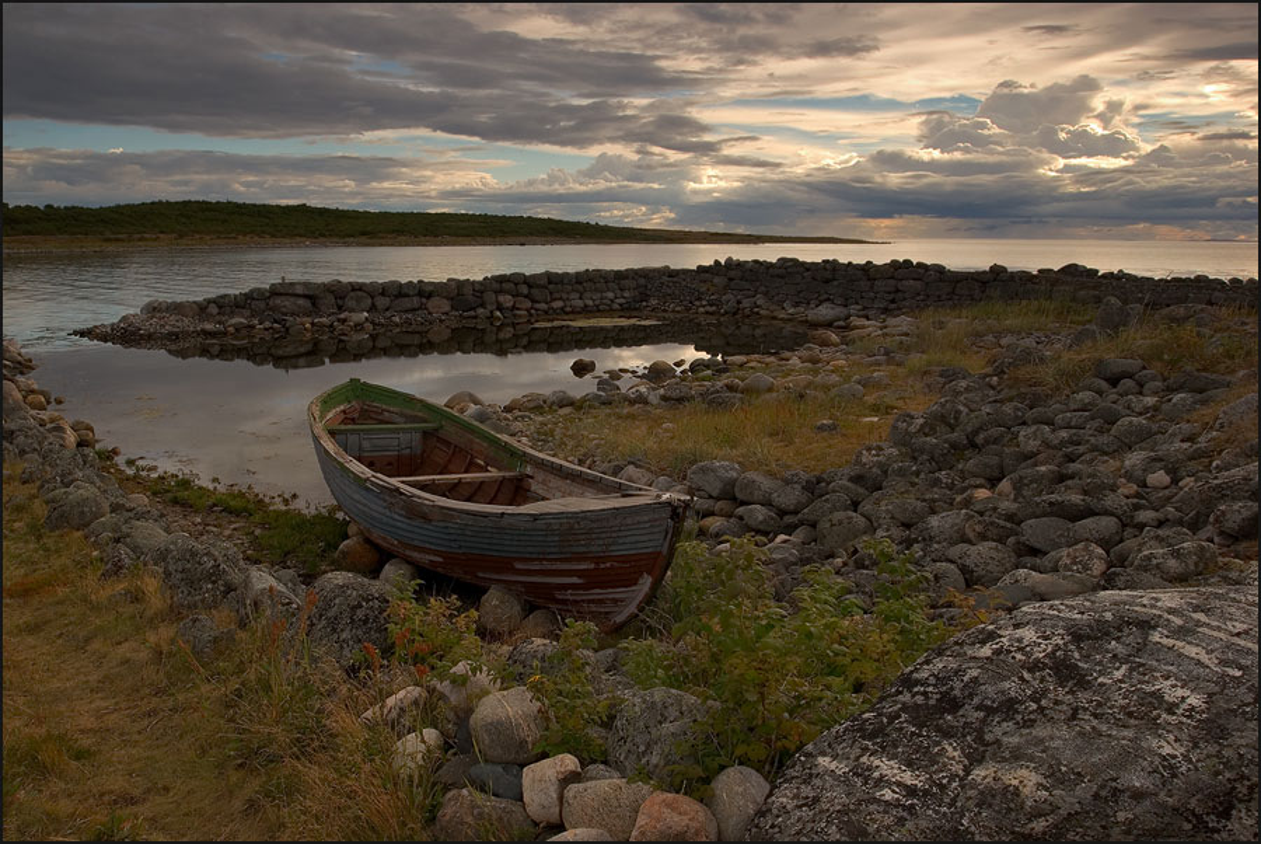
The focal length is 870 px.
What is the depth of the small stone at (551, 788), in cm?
349.8
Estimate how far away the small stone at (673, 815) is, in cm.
297.9
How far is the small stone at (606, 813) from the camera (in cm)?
327.7
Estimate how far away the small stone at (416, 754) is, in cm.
384.4
